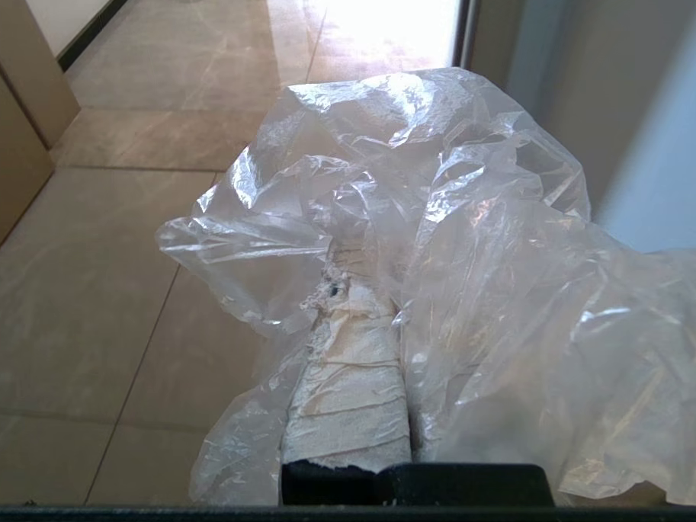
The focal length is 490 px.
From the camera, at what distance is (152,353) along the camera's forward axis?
874 millimetres

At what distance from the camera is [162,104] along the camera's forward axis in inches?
54.84

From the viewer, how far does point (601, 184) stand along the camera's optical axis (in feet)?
2.218

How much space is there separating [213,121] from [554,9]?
0.869 m

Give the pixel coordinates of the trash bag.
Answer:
(479, 288)

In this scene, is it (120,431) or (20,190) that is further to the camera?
(20,190)

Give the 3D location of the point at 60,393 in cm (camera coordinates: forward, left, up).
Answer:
(82.9, 48.6, -22.4)

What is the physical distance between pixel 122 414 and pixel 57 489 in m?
0.133

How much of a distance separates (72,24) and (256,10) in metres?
0.609

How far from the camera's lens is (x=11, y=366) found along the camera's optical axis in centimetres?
86.4

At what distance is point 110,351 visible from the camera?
879 mm

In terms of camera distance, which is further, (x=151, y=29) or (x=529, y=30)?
(x=151, y=29)

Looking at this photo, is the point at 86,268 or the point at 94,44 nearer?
the point at 86,268

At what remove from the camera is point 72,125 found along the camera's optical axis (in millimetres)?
1338

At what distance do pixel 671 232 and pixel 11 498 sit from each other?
37.79 inches

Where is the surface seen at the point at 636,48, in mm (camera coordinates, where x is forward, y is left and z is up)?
(590, -345, 255)

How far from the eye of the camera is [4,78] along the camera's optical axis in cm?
107.4

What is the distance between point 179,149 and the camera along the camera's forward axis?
1.253 m
